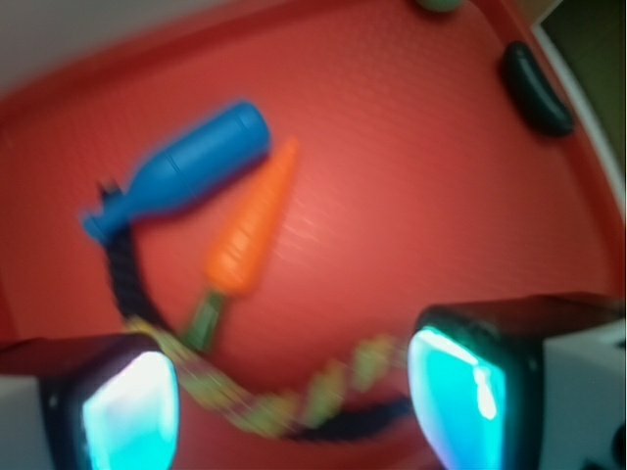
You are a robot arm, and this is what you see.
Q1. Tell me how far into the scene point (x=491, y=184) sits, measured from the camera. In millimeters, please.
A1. 202 mm, roughly.

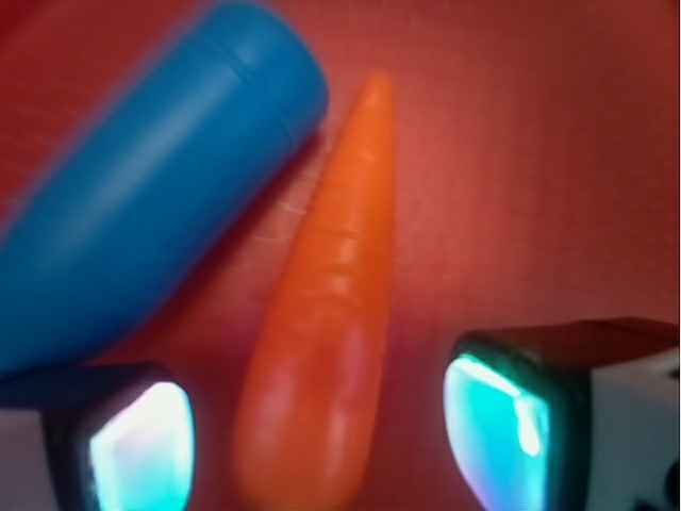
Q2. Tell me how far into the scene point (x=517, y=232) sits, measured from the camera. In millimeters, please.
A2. 99 mm, roughly.

